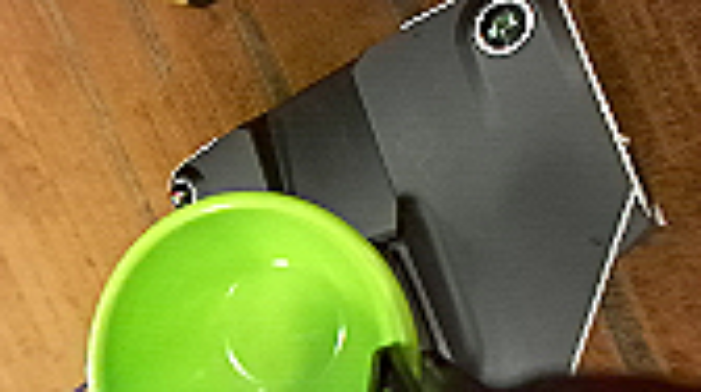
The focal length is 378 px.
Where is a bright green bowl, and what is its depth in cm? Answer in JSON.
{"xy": [252, 306], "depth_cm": 16.5}
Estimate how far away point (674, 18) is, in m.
0.517
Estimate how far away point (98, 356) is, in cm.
13.8
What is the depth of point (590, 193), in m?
0.364
